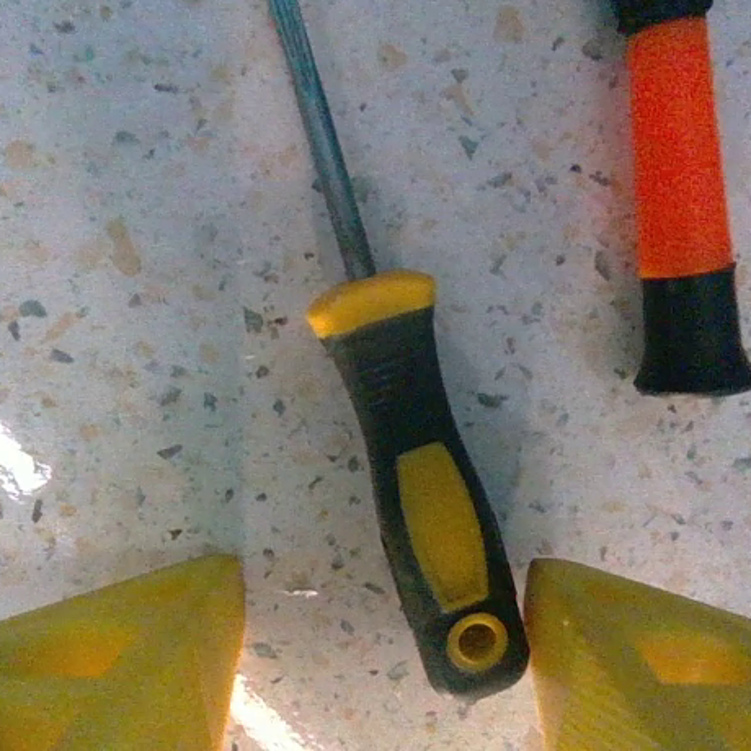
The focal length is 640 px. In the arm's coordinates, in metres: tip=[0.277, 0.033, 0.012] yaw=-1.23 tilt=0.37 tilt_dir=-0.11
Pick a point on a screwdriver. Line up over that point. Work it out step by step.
Screwdriver: pixel (441, 537)
Where the gripper would land: (382, 591)
Gap right in the picture ≈ 0.007 m
Gap up in the picture ≈ 0.013 m
Picture right, in the arm's axes = (cos(yaw), sin(yaw)) = (cos(-1.23), sin(-1.23)) = (0.334, -0.942)
Picture up, in the arm's axes = (-sin(yaw), cos(yaw)) = (0.942, 0.334)
Move = gap right × picture right + gap up × picture up = 0.007 × (0.334, -0.942) + 0.013 × (0.942, 0.334) = (0.015, -0.002) m
Goal = tip + move = (0.277, 0.033) + (0.015, -0.002) = (0.292, 0.031) m
Length of the move = √(0.015² + (-0.002)²) = 0.015 m
Lined up before the move (within 0.02 m)? 0.015 < 0.02, so yes
